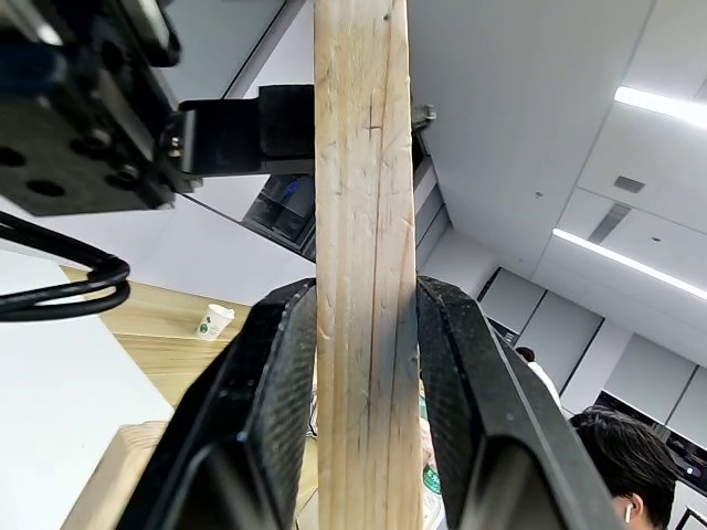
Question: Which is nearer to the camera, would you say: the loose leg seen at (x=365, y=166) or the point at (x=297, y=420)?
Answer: That would be the point at (x=297, y=420).

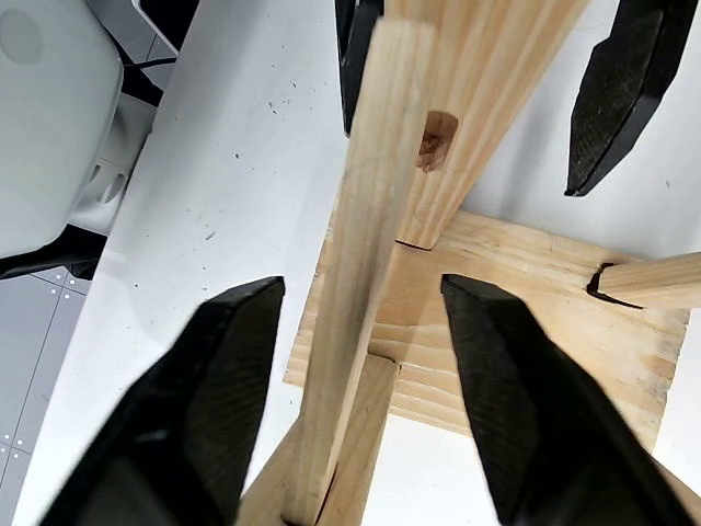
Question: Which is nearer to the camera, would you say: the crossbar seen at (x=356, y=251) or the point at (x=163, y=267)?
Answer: That would be the crossbar seen at (x=356, y=251).

